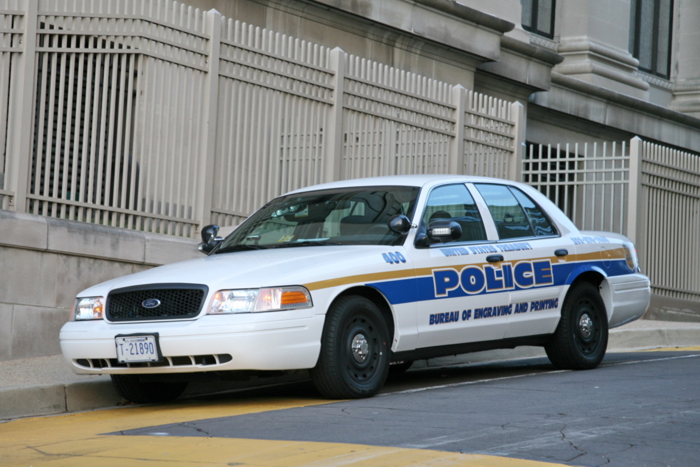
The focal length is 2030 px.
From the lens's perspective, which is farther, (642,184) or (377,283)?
(642,184)

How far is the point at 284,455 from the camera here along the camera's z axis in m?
10.1

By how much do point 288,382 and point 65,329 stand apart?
3.57m

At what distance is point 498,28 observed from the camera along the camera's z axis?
1409 inches

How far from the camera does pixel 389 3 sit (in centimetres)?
3222

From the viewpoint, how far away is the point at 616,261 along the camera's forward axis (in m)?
18.6

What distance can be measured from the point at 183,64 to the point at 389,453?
10647mm

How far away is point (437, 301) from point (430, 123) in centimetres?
1095

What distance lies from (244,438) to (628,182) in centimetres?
2044

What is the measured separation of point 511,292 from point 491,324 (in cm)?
45

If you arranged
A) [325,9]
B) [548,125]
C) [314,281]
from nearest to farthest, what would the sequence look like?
[314,281]
[325,9]
[548,125]

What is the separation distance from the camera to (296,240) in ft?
51.1

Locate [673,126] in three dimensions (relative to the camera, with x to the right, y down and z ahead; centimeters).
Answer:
(786, -259, 4934)

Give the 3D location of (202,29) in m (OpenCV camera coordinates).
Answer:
(-1.51, -2.08, 20.73)

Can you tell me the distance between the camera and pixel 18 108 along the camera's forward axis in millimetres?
18094

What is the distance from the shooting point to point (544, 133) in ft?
138

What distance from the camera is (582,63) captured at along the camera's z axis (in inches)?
1756

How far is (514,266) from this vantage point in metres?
16.5

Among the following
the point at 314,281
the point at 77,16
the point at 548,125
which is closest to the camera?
the point at 314,281

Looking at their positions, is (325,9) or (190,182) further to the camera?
(325,9)

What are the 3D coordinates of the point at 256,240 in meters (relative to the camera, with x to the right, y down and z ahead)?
(-0.74, 0.05, 16.09)

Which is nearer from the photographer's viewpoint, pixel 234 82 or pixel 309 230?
pixel 309 230

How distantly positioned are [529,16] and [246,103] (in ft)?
77.7
